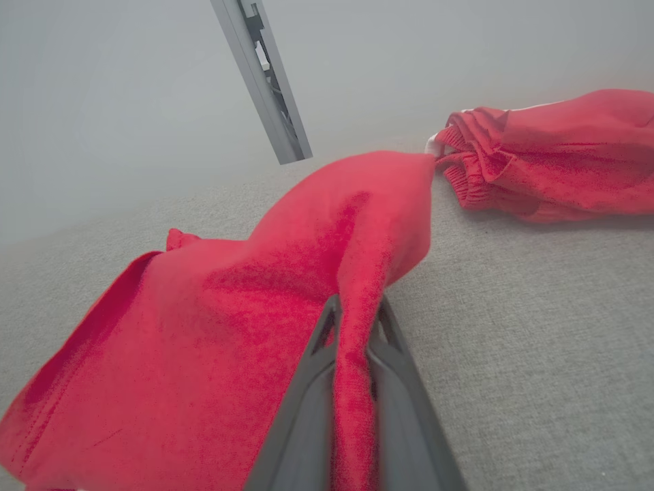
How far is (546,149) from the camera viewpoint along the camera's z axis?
17.8cm

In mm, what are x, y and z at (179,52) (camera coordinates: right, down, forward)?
(-239, -312, 585)

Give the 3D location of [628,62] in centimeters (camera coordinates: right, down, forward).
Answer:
(51.3, -31.4, 54.3)

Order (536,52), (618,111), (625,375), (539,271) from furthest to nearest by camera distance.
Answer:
(536,52), (618,111), (539,271), (625,375)

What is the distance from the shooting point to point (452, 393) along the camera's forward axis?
13.7 centimetres

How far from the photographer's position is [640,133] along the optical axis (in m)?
0.160

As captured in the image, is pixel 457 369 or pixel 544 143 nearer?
pixel 457 369

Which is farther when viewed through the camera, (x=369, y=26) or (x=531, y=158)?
(x=369, y=26)

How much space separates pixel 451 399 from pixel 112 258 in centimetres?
32.6

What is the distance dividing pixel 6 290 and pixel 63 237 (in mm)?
82

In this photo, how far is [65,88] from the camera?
621mm

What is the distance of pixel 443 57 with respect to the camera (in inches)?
22.22

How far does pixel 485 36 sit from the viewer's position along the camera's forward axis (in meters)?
0.542

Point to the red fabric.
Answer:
(298,299)

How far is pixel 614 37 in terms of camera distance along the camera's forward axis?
52.4 cm

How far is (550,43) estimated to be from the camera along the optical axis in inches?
21.24

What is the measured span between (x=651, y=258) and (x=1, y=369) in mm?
426

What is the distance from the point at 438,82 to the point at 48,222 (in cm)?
86.2
